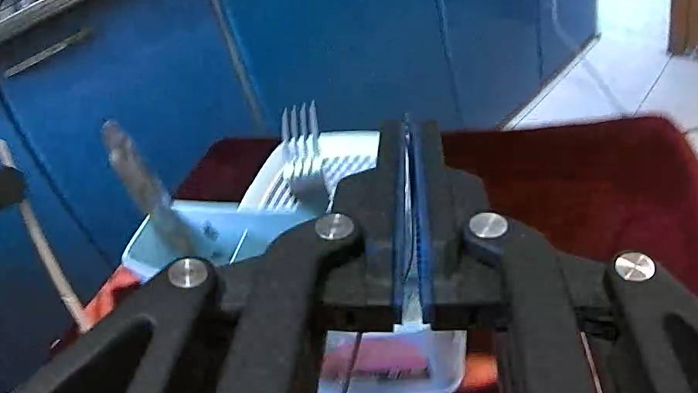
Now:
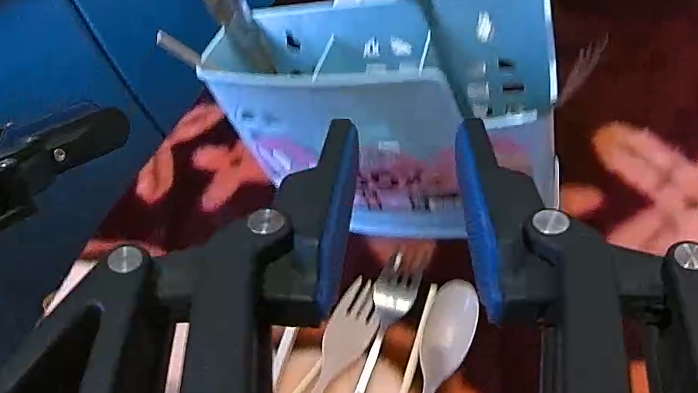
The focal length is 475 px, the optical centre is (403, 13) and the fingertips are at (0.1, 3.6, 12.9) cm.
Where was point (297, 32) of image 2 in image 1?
[214, 224]
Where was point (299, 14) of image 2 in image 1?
[214, 212]
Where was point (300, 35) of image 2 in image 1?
[217, 227]
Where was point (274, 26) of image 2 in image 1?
[193, 218]
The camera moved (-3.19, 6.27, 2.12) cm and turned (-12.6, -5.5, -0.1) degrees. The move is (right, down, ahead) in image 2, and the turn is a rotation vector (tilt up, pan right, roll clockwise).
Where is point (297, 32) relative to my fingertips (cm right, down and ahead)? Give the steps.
Same point in image 1: (214, 224)
Lens distortion: too large to triangulate
Depth by eye ≈ 28.8 cm
Right of the camera ≈ -6.6 cm
Down from the camera ≈ 1.2 cm
From the fingertips = (right, down, depth) − fingertips = (-6.6, 1.2, 28.8) − (0.1, 3.6, 12.9) = (-6.7, -2.4, 15.9) cm
Between the fingers? no
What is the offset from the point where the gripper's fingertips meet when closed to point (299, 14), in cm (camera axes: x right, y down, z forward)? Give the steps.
Same point in image 1: (214, 212)
Lens distortion: too large to triangulate
Depth by eye ≈ 28.0 cm
Right of the camera = (x − centre x) × depth ÷ focal length = (299 − 403) × 28.0 ÷ 475 = -6.1 cm
Down from the camera = (y − centre y) × depth ÷ focal length = (14 − 13) × 28.0 ÷ 475 = 0.1 cm
From the fingertips = (right, down, depth) − fingertips = (-6.1, 0.1, 28.0) − (0.1, 3.6, 12.9) = (-6.2, -3.5, 15.1) cm
Between the fingers? no
